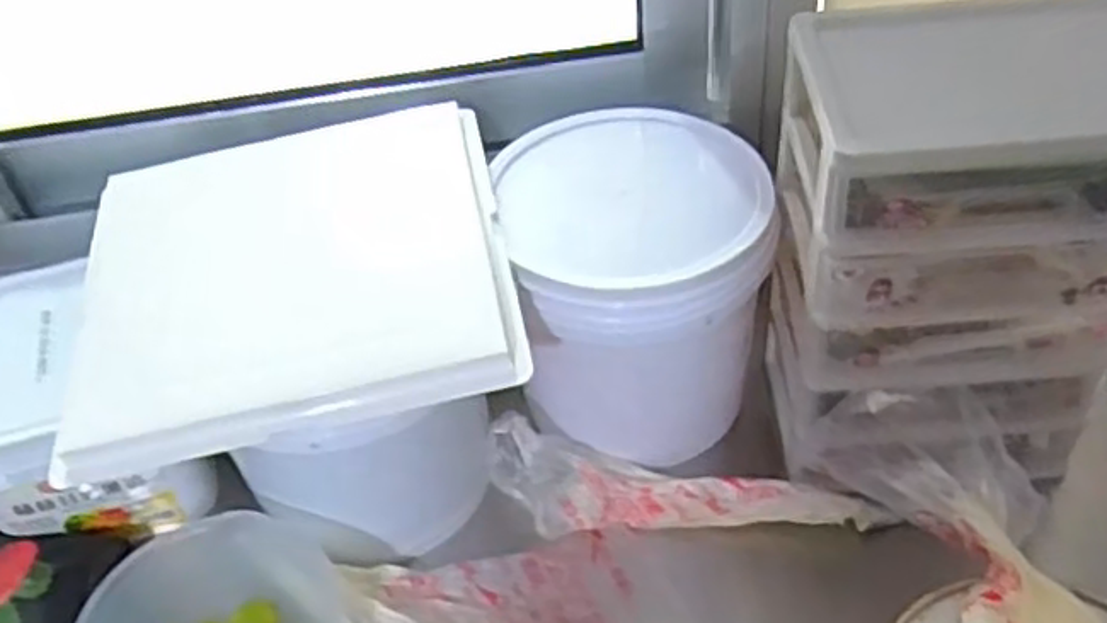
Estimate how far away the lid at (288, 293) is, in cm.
67.6
